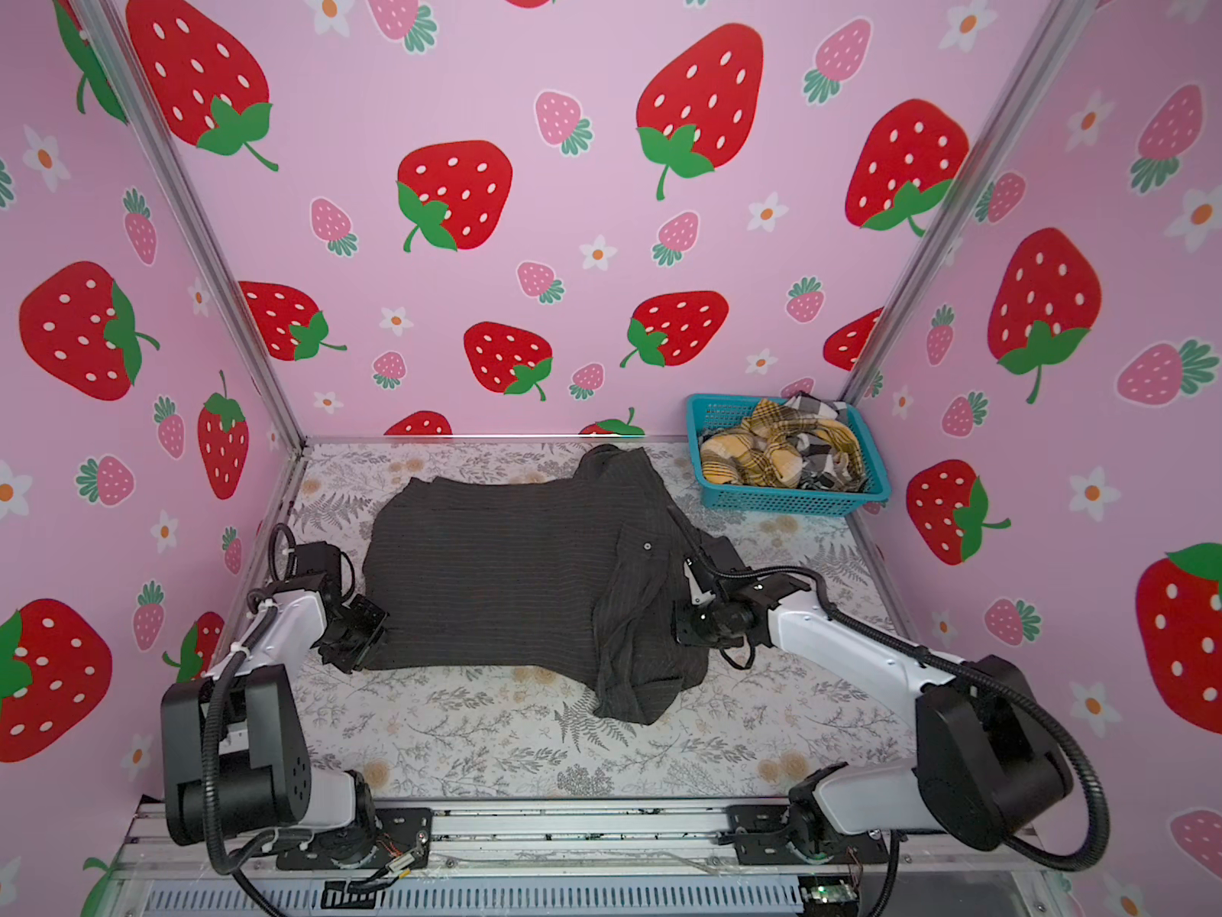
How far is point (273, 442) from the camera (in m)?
1.192
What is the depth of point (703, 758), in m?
0.821
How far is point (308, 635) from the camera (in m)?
0.606
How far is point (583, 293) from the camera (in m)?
1.010
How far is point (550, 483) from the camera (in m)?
1.155
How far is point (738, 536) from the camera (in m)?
1.074
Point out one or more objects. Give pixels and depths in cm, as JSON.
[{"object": "dark grey pinstriped shirt", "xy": [586, 580], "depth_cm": 93.2}, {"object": "grey white shirt in basket", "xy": [820, 466], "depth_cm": 102.1}, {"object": "yellow plaid shirt in basket", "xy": [761, 450], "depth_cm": 107.8}, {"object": "teal plastic basket", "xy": [704, 412], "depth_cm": 119.0}]
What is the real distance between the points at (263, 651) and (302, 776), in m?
0.114
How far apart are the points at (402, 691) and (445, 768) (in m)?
0.139
